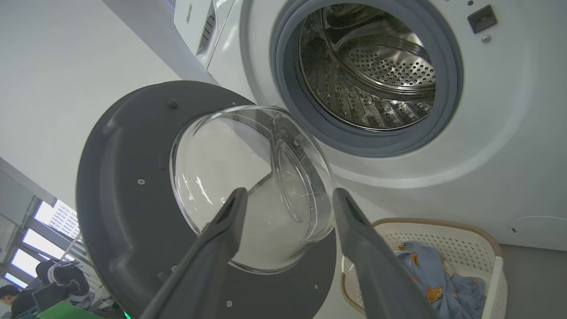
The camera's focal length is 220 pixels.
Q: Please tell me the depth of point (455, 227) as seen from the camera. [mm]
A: 400 millimeters.
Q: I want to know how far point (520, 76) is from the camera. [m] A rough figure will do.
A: 0.22 meters.
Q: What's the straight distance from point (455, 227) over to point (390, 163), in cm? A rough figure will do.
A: 16 centimeters.
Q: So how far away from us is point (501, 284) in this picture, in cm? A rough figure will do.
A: 30 centimeters.
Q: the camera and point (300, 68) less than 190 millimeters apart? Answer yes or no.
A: No.
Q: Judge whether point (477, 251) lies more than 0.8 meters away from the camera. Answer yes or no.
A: No.
